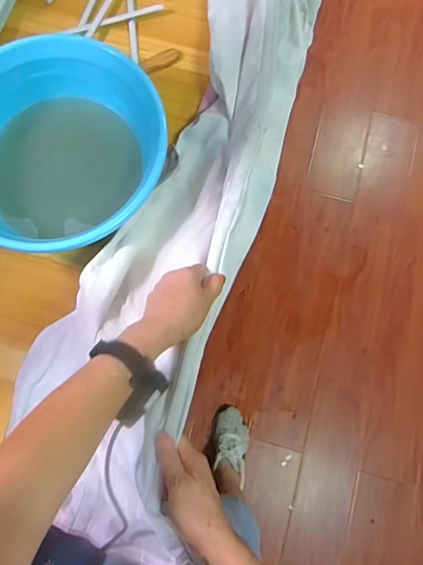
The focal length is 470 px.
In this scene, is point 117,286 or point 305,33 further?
point 305,33

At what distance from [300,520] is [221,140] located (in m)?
1.095

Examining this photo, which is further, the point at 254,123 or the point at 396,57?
the point at 396,57

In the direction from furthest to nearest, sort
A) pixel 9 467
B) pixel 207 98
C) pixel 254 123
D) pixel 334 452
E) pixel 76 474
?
pixel 334 452, pixel 207 98, pixel 254 123, pixel 76 474, pixel 9 467

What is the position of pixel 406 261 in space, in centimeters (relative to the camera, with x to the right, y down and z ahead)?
(60.8, -6.8, 155.0)

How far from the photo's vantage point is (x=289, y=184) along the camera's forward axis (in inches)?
63.54

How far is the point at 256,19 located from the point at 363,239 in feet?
3.027

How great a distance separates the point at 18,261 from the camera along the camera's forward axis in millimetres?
734

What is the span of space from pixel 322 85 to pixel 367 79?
6.26 inches

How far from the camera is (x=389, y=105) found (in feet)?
5.522

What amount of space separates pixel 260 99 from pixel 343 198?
35.21 inches

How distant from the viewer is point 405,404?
1448 mm

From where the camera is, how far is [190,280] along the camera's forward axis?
1.797ft

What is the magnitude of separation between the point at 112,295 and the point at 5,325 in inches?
8.07

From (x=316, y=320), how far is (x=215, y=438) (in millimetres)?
472

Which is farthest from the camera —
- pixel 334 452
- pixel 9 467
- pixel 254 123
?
pixel 334 452

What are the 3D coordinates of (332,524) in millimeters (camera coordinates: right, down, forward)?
(330, 676, 1351)

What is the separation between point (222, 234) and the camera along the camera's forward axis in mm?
618

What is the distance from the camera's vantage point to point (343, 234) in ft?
5.119

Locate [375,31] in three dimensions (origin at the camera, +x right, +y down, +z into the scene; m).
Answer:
(0.585, -0.911, 1.751)

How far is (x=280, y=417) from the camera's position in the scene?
1.407 metres

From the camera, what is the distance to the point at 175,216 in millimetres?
769

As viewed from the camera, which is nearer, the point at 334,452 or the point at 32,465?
the point at 32,465
